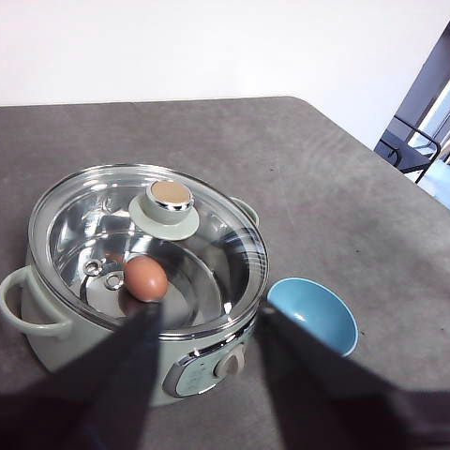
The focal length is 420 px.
What would it take, sideways and vertically, for the arm to point at the steamer @ (54, 328)? Report lengths in cm. No need to be exact.
13 to the left, 13 down
how far ahead along the gripper direction is the brown egg @ (145, 277)
Report lengths in cm. No need to be exact.
30
